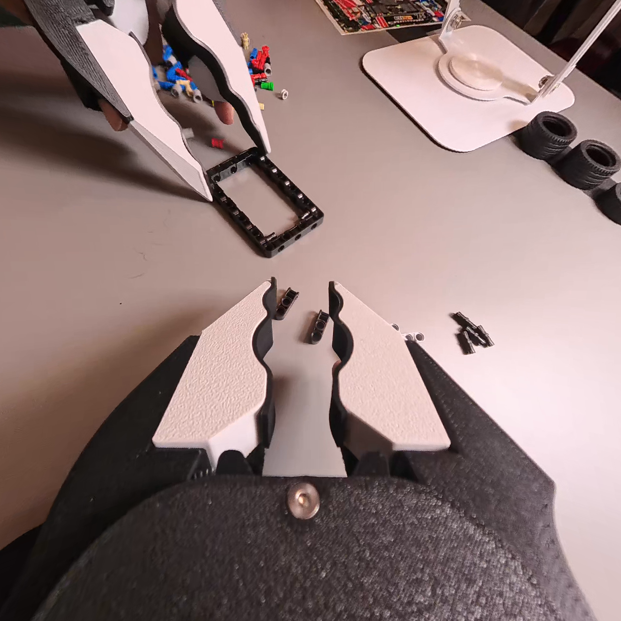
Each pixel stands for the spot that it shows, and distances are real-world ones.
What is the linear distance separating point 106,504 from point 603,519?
0.26m

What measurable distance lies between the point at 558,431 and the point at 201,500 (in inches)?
8.98

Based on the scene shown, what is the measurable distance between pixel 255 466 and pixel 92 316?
13.5 centimetres

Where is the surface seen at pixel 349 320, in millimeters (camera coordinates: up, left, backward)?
(-4, -14, -103)

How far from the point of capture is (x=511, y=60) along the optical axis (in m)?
0.34

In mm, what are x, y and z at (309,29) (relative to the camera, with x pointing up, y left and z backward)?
(327, 2, -317)

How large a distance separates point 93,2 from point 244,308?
0.19 metres

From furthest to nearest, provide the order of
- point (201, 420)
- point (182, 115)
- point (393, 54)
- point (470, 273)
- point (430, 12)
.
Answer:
point (430, 12), point (393, 54), point (182, 115), point (470, 273), point (201, 420)

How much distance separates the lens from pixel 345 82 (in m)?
0.29

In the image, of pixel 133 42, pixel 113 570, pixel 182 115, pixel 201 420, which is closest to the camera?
pixel 113 570

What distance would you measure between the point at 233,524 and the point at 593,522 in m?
0.23

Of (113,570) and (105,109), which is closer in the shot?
(113,570)

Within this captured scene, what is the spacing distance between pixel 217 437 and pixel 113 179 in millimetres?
233

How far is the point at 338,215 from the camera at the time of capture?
22.4 centimetres

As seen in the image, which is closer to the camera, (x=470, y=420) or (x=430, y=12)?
(x=470, y=420)

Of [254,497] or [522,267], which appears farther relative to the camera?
[522,267]

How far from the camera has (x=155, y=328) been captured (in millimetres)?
171

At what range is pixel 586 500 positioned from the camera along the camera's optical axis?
16.9cm

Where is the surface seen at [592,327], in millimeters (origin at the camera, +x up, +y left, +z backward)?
(-13, -217, -216)

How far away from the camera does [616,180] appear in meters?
0.29

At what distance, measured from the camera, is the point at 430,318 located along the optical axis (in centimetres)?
20.0

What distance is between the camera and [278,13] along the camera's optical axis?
1.050 feet

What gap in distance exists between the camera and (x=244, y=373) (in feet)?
0.26
